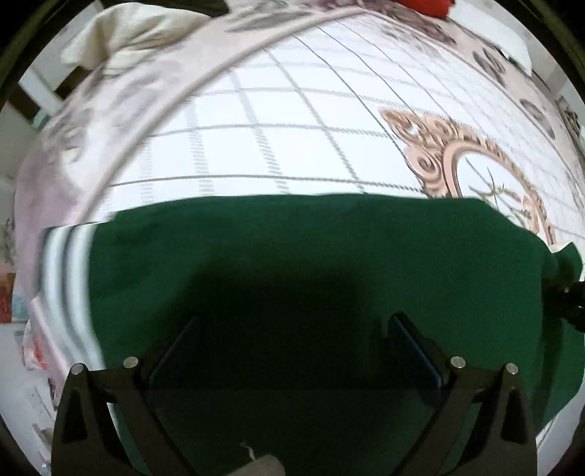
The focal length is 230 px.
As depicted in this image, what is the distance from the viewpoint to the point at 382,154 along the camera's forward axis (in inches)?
7.23

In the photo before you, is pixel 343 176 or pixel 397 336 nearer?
pixel 397 336

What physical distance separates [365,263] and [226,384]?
0.350 feet

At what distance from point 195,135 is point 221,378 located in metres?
0.21

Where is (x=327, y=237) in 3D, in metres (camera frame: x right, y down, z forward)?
(0.021, -0.005, 0.137)

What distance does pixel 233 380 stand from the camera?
102 millimetres

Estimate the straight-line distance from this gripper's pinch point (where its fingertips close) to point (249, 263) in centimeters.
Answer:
3.6

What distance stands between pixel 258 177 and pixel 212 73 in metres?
0.19

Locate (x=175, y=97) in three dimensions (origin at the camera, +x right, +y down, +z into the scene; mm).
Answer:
(-147, -184, 203)

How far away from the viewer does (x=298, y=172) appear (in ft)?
0.58

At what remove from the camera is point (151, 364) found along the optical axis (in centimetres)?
6.5

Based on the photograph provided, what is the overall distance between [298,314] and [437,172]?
190 mm

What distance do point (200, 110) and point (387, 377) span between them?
0.940ft

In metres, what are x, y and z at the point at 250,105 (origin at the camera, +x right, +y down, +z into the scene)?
(-0.046, -0.148, 0.198)

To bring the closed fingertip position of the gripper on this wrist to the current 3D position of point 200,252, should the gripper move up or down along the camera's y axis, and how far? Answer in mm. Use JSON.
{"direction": "up", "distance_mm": 31}

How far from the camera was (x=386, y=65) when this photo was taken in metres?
0.22

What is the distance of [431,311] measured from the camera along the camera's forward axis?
12.1 centimetres

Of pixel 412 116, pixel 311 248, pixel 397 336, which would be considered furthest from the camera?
pixel 412 116

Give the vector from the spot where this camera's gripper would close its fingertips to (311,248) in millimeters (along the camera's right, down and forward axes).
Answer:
(11, -34, 4)

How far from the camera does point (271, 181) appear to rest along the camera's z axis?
0.579 feet

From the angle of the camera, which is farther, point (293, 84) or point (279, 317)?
point (293, 84)

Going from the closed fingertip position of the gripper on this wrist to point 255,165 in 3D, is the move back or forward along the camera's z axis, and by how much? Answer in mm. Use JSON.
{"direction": "forward", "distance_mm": 49}

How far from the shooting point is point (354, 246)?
13.5 centimetres

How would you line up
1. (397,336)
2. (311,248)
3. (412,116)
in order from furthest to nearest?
(412,116) > (311,248) > (397,336)

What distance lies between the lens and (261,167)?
180 millimetres

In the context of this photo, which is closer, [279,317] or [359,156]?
[279,317]

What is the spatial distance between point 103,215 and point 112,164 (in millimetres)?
66
